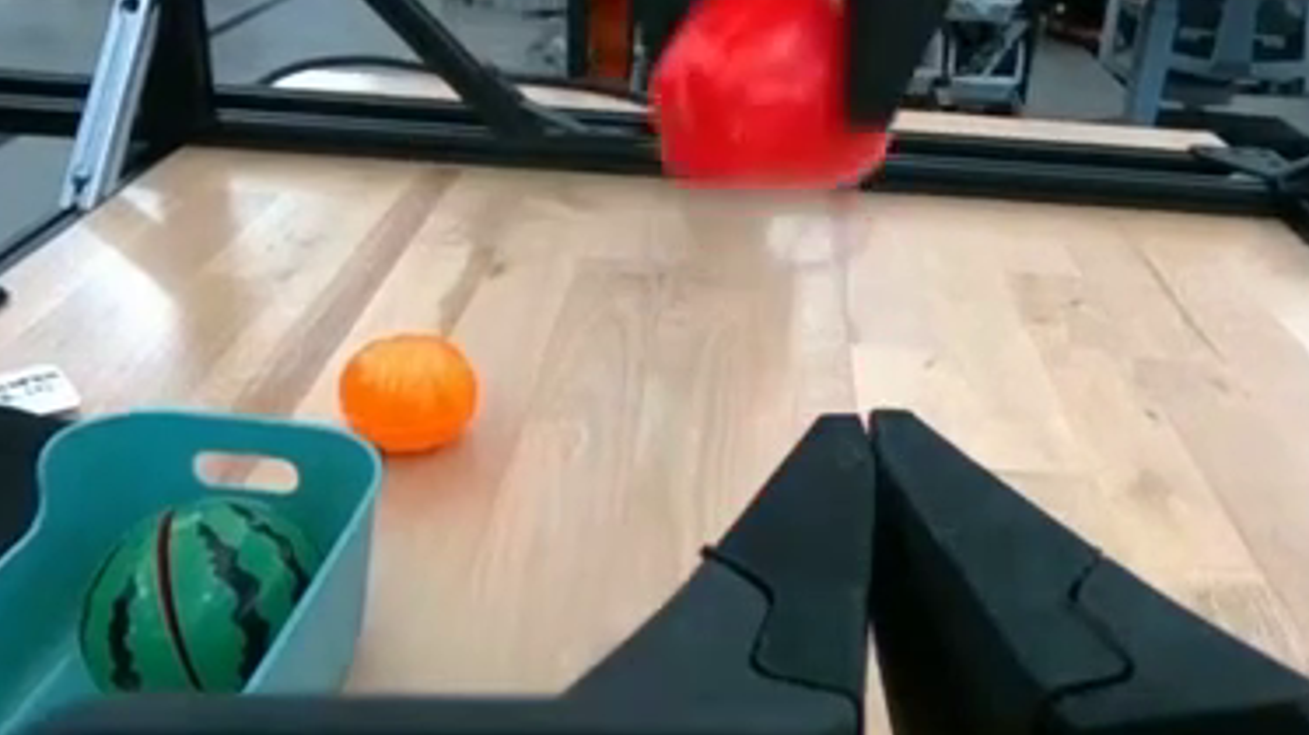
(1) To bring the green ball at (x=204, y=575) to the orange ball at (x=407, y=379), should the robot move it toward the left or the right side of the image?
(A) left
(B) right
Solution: B
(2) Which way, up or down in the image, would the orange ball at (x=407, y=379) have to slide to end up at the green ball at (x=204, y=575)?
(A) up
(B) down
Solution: B
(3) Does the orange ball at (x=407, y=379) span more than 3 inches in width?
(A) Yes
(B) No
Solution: B
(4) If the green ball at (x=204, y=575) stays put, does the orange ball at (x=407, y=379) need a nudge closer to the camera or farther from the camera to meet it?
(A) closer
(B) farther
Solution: A
